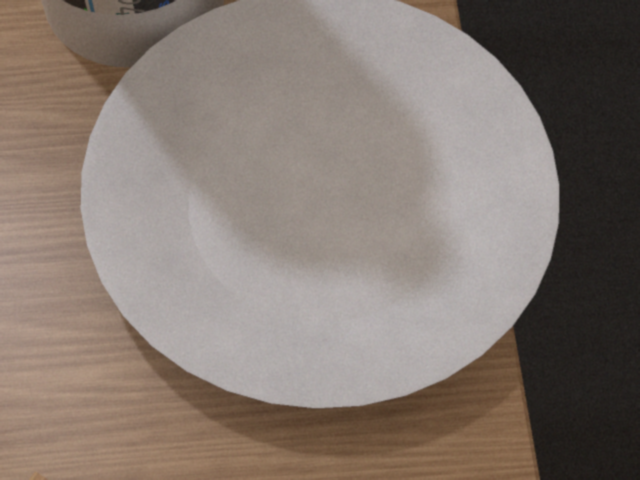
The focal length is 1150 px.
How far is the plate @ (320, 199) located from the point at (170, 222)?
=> The 3D distance between the plate @ (320, 199) and the point at (170, 222) comes to 6.6 cm.
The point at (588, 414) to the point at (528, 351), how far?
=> The direct distance between the point at (588, 414) and the point at (528, 351) works out to 10.1 cm.
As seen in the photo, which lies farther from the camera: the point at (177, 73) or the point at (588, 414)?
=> For the point at (177, 73) versus the point at (588, 414), the deeper object is the point at (588, 414).
